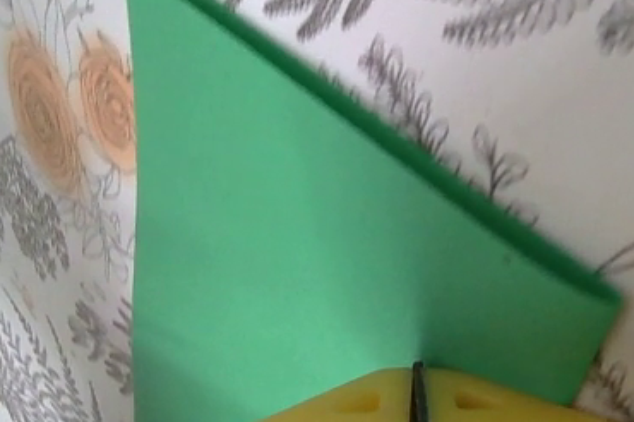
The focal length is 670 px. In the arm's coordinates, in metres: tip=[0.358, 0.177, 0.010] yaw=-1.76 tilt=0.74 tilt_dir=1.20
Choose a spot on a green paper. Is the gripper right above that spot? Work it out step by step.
Green paper: at (311, 256)
Spot straight below the gripper: (425, 392)
Offset right in the picture ≈ -0.022 m
Offset up in the picture ≈ 0.015 m
Picture right, in the arm's axes = (cos(yaw), sin(yaw)) = (cos(-1.76), sin(-1.76)) = (-0.188, -0.982)
Picture up, in the arm's axes = (-sin(yaw), cos(yaw)) = (0.982, -0.188)
Move = offset right · picture right + offset up · picture up = -0.022 · (-0.188, -0.982) + 0.015 · (0.982, -0.188) = (0.019, 0.019) m
Goal = tip + move = (0.358, 0.177) + (0.019, 0.019) = (0.377, 0.196) m
Length of the move = √(0.019² + 0.019²) = 0.027 m
Lined up (within 0.02 m)? 0.027 ≥ 0.02, so no
